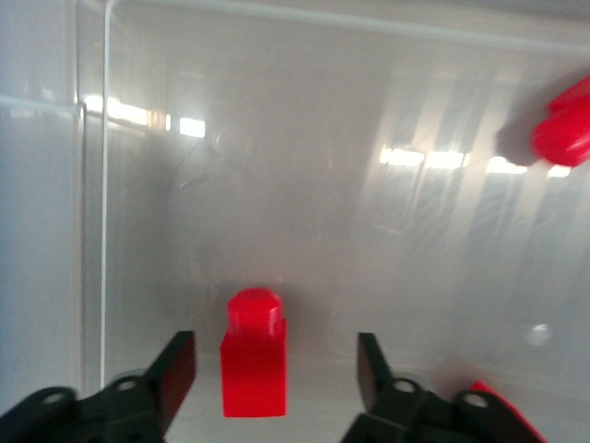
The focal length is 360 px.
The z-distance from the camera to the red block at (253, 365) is 163 millimetres.
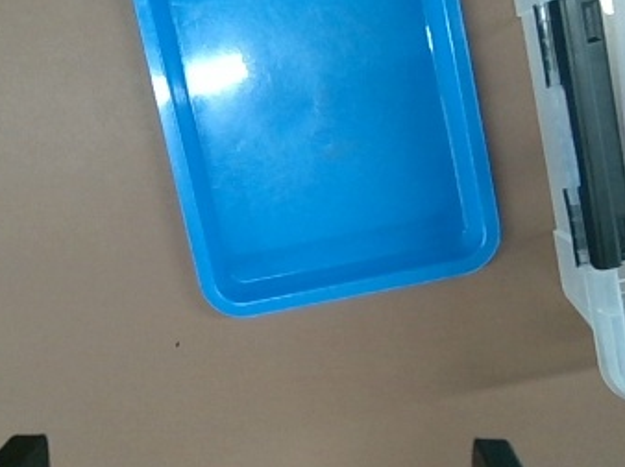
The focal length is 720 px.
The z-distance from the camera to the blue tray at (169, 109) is 607 millimetres.
